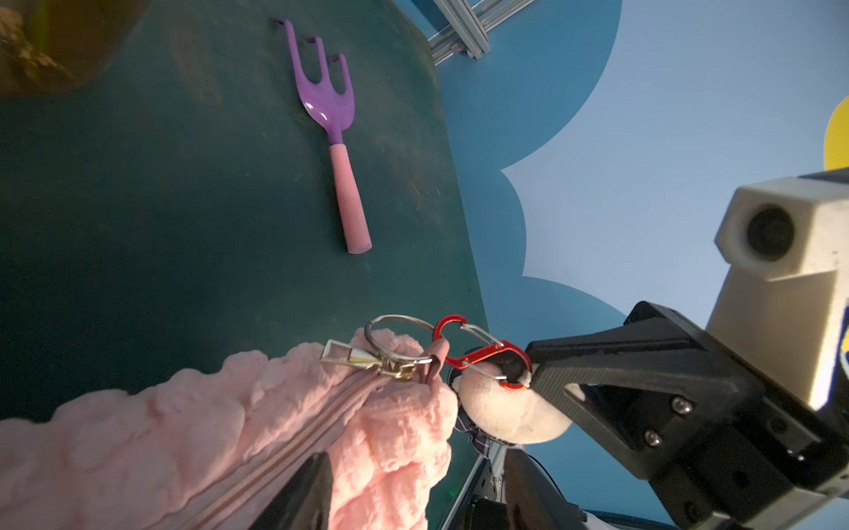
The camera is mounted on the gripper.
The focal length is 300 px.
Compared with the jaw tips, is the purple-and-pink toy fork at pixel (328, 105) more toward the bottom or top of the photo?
top
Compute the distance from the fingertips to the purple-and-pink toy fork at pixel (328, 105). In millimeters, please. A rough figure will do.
approximately 298 mm
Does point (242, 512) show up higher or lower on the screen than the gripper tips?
lower
